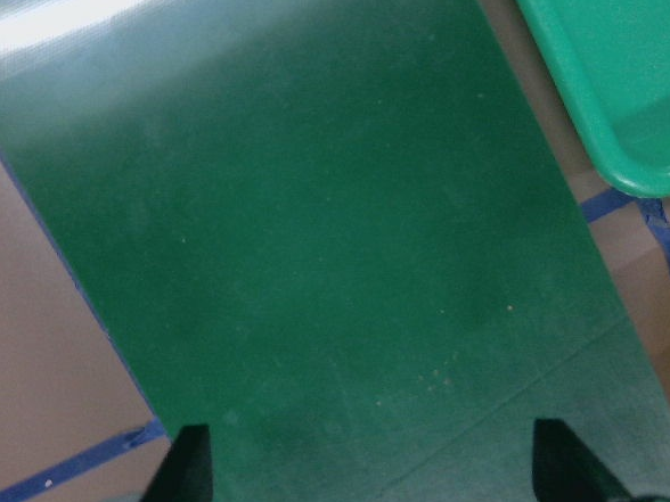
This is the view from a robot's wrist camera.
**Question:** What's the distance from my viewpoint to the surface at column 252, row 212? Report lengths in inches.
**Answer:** Roughly 6.5 inches.

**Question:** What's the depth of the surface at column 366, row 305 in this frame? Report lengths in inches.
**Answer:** Roughly 6.7 inches.

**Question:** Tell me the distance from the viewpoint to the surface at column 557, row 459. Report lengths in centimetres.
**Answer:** Roughly 13.0 centimetres.

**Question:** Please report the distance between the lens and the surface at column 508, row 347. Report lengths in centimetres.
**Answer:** Roughly 17.1 centimetres.

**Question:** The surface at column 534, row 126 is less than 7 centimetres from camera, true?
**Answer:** No.

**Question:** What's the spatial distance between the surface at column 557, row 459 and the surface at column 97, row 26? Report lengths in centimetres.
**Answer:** Roughly 17.6 centimetres.

